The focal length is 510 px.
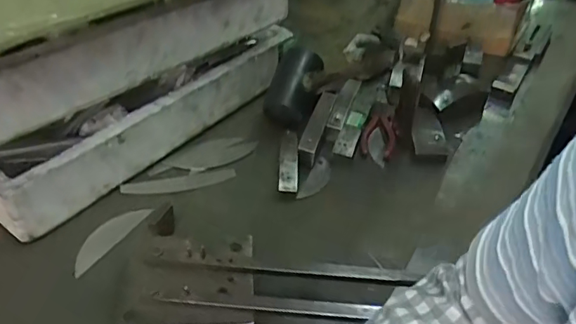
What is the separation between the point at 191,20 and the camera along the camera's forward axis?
670mm

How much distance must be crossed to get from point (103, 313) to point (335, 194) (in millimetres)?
350

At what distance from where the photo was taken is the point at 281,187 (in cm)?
69.6

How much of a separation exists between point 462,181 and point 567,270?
1.626 ft

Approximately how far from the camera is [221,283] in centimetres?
55.2

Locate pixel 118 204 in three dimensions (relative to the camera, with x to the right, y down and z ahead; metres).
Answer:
(-0.227, 0.057, 0.679)

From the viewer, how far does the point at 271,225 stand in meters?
0.676

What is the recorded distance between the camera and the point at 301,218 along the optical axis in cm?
68.9

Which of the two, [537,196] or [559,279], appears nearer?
[559,279]

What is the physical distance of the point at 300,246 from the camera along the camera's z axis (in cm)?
67.7

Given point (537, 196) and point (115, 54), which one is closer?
point (537, 196)

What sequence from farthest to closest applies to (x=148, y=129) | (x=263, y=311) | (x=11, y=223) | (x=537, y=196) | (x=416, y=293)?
(x=148, y=129) → (x=11, y=223) → (x=263, y=311) → (x=416, y=293) → (x=537, y=196)

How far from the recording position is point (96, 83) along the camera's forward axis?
1.989 feet

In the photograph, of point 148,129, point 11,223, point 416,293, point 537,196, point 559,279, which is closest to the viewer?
point 559,279

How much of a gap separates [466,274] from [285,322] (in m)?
0.206

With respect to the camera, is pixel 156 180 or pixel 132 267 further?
pixel 156 180

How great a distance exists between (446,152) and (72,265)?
0.559 m

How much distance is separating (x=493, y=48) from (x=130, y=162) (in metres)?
0.818

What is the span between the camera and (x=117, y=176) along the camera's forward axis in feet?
2.259

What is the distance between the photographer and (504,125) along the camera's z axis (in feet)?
2.998

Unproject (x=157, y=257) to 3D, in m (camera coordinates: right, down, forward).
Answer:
(-0.143, 0.105, 0.558)

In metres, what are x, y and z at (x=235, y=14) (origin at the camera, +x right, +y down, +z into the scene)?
(-0.074, -0.205, 0.708)

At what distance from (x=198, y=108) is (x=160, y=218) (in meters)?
0.217
